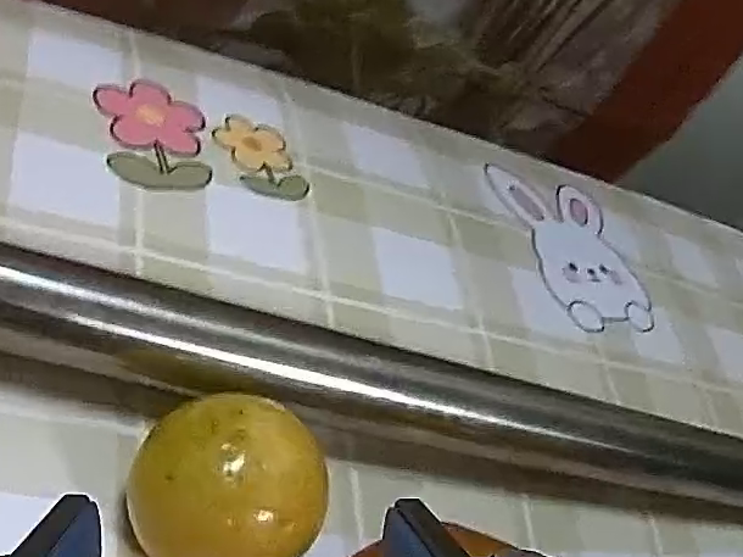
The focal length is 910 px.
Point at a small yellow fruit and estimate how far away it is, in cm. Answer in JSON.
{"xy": [227, 493], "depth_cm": 18.9}
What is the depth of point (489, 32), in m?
0.561
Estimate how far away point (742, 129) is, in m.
0.931
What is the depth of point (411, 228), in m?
0.325
